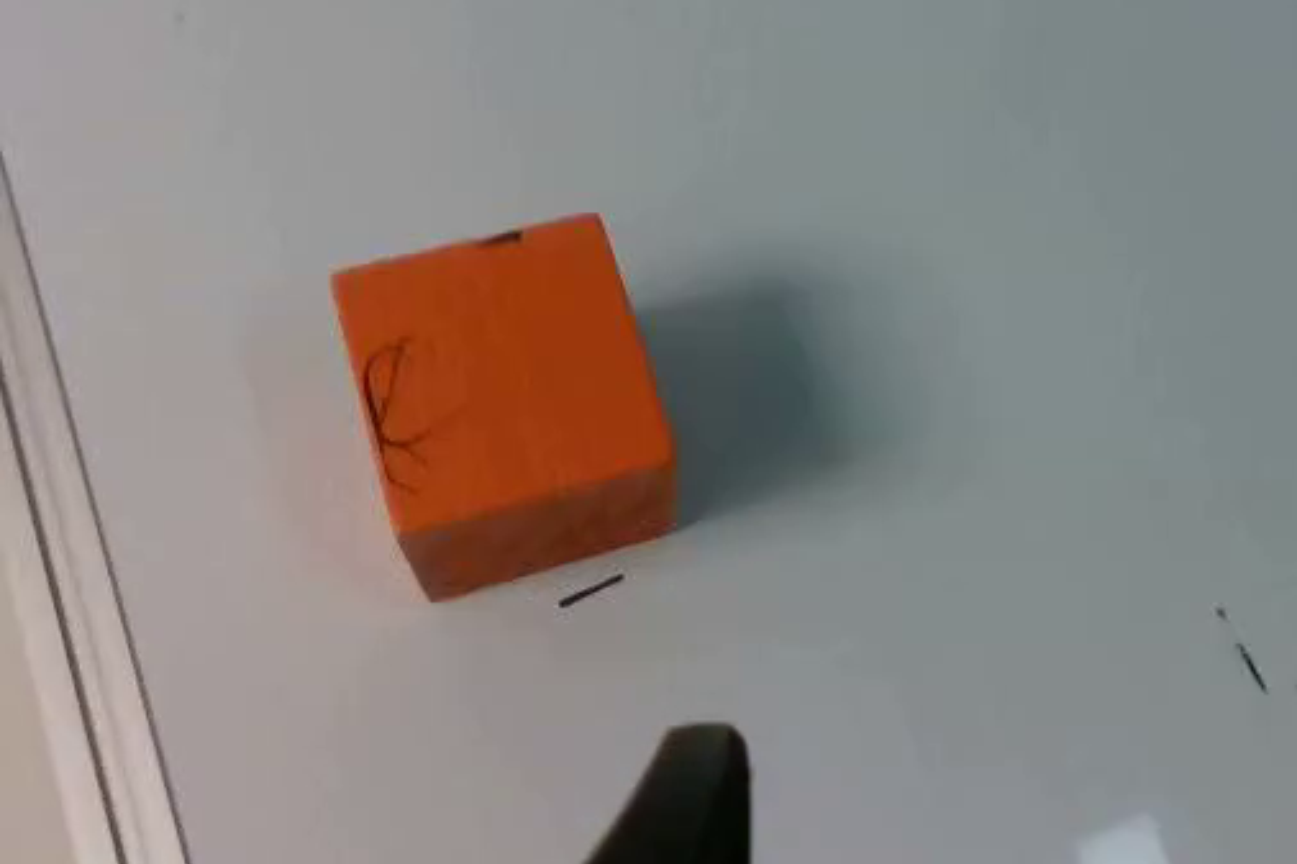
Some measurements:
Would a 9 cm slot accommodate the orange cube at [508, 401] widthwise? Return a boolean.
true
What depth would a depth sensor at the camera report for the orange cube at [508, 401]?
27.6 cm
